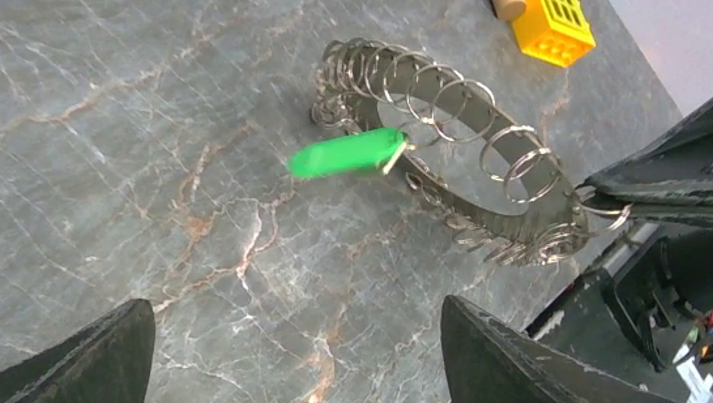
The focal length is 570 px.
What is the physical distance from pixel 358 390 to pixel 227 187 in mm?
113

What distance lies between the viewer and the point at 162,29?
0.28m

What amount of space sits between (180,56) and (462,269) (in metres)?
0.20

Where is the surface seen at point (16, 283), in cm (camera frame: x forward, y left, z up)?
(18.9, 12.2, -2.9)

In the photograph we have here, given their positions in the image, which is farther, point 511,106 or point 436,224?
point 511,106

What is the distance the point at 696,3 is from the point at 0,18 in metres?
0.71

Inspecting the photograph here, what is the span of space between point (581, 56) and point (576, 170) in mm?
122

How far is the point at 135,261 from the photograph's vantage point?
0.720 ft

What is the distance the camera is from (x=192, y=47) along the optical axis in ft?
0.94

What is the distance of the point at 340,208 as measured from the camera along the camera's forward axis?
0.983 feet

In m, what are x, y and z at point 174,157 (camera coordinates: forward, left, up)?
(0.251, 0.083, 0.020)

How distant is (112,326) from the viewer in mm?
114

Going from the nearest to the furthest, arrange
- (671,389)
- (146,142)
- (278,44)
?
(146,142) → (278,44) → (671,389)

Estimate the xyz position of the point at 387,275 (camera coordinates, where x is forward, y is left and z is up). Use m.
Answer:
(0.300, -0.015, -0.040)

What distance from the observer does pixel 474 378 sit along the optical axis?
4.69 inches

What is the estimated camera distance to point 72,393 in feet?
0.29

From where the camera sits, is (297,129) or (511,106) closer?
(297,129)

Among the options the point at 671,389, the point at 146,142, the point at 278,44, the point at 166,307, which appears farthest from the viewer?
the point at 671,389

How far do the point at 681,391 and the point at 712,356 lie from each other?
8.7 centimetres

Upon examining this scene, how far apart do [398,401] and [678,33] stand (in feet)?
2.06

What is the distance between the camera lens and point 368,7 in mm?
394

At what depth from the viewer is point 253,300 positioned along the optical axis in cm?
24.5

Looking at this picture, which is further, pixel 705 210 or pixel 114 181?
pixel 114 181
